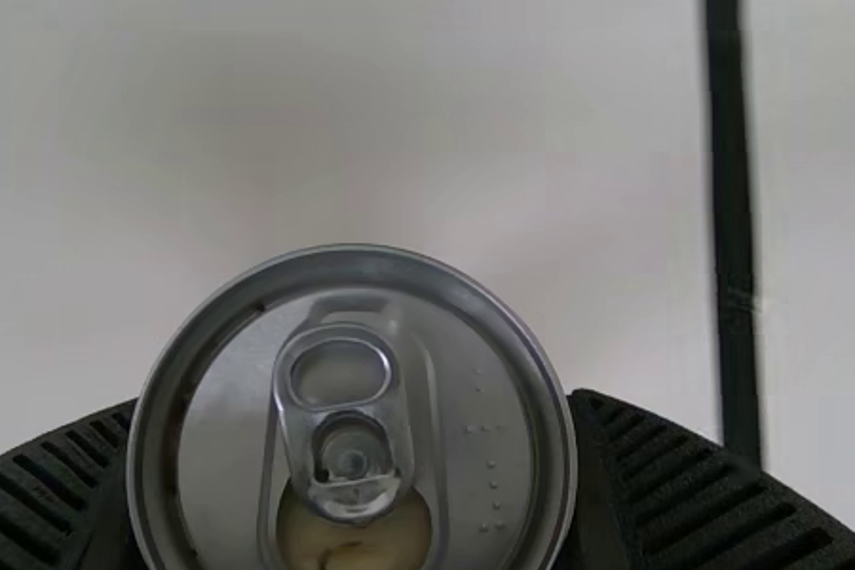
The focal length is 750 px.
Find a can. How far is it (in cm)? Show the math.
Pixel: (354, 441)
Edges: (128, 470), (574, 470)
Size in the image = 574 − 128 = 446 px
Physical size ≈ 5.4 cm
Distance = focal length × physical size ÷ size in the image = 750 × 5.4 ÷ 446 = 9.1 cm
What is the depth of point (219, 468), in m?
0.09
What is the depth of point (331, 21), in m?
0.31
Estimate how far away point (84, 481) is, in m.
0.10
